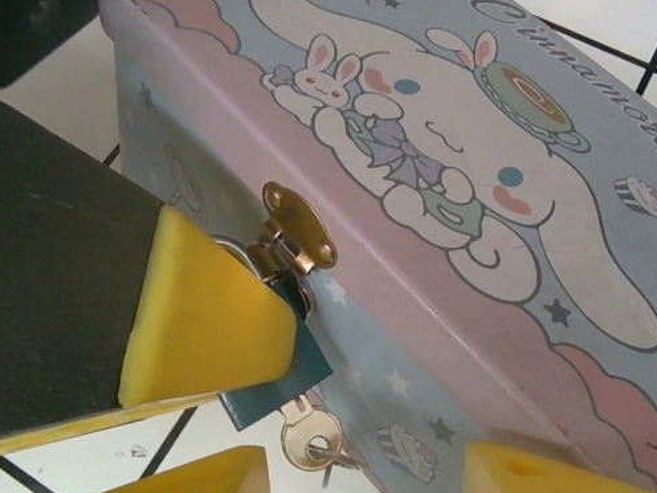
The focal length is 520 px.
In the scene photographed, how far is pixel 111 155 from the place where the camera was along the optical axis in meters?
0.253

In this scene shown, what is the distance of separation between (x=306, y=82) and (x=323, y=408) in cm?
7.4

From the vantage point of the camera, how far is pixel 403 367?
0.356ft

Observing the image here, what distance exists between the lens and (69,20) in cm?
13.8

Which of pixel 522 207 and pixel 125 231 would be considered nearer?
pixel 125 231

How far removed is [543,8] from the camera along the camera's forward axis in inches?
10.63

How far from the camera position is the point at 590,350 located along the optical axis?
0.307ft

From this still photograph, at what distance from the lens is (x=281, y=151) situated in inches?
4.24

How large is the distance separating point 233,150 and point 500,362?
0.238ft

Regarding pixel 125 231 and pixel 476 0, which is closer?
pixel 125 231

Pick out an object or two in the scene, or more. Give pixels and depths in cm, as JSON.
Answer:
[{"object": "small silver key", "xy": [310, 435], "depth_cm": 11.5}, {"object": "brass hasp", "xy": [290, 228], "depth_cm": 11.4}, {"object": "blue padlock", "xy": [278, 386], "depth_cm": 11.2}, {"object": "pastel cartoon-printed tin box", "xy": [486, 207], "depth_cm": 11.0}]

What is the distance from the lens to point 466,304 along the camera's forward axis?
0.095 m

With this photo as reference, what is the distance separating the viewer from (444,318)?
93 millimetres

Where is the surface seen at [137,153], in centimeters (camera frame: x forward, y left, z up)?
(16.6, 5.9, 2.9)

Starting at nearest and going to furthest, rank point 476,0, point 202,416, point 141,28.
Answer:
point 141,28 → point 476,0 → point 202,416

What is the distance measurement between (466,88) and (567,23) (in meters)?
0.175

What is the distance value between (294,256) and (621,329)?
6.8 centimetres

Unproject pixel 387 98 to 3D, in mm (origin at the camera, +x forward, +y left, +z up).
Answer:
(123, -14, 34)
